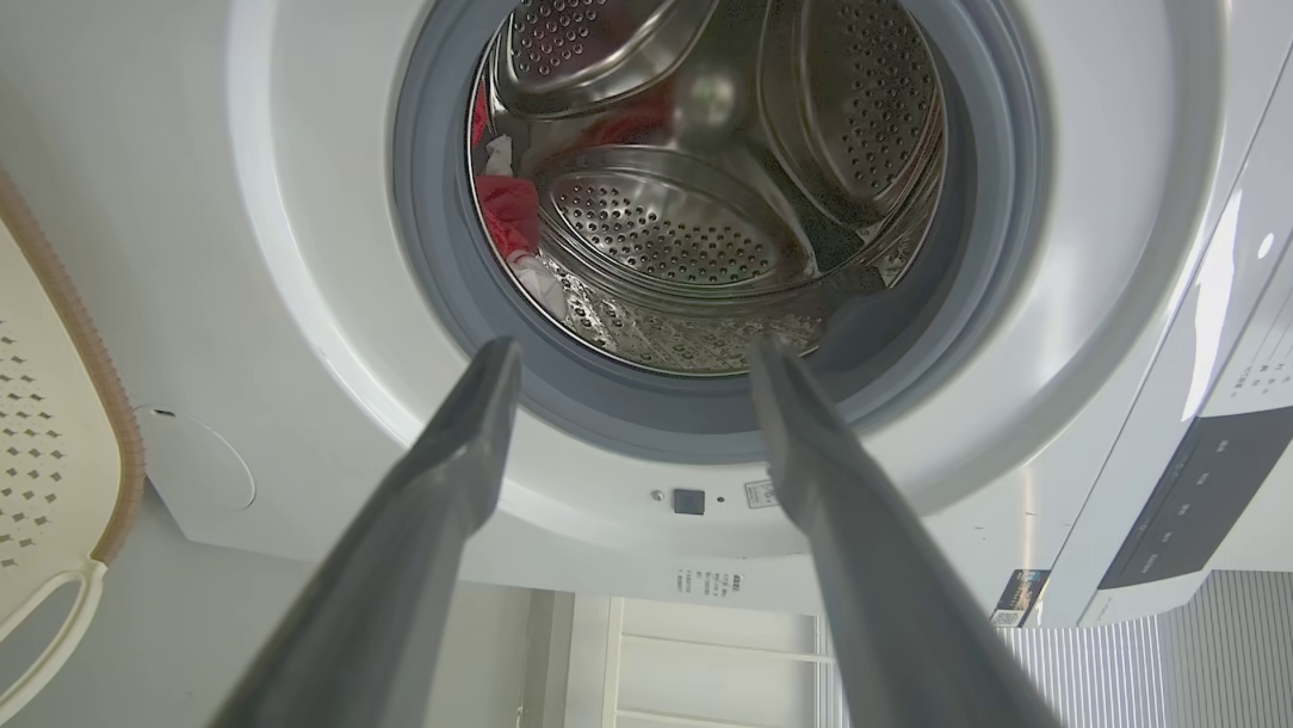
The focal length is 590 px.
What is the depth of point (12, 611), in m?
0.293
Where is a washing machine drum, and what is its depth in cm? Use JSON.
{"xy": [731, 170], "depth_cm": 69.4}
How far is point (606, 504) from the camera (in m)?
0.428
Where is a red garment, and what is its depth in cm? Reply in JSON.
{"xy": [509, 196], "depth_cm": 59.2}
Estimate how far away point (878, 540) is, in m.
0.067
